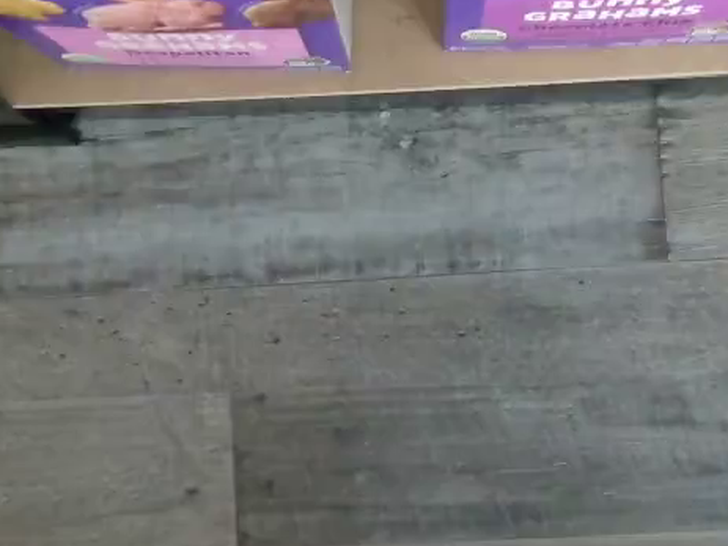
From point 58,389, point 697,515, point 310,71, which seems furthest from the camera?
point 58,389

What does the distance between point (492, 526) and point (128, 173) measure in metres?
0.28

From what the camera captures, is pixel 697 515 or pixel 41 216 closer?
pixel 697 515

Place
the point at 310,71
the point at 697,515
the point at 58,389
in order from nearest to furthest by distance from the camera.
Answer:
the point at 310,71 < the point at 697,515 < the point at 58,389

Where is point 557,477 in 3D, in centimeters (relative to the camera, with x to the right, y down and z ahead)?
(10.3, 10.9, 50.4)

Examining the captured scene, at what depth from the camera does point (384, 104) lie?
1.723 feet

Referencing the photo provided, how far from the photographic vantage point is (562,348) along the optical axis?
1.668 feet

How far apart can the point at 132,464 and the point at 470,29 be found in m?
0.29

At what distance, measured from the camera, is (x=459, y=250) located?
0.52 metres

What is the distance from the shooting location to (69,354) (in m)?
0.53

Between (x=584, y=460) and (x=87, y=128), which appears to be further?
(x=87, y=128)

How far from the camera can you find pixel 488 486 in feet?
1.66

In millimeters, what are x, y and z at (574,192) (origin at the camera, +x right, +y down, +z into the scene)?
(115, -44, 514)

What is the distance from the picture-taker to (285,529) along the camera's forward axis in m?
0.51

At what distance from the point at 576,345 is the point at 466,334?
5.9cm

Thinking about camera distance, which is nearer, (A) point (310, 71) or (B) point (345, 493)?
(A) point (310, 71)

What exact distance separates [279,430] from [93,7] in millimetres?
255

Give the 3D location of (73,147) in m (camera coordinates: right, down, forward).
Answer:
(-0.164, -0.071, 0.538)

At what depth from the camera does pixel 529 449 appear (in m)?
0.51

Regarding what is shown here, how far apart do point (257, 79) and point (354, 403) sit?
7.10 inches

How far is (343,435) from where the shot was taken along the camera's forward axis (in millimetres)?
515

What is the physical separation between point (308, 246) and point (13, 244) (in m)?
0.17

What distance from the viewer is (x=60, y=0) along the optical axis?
1.115ft
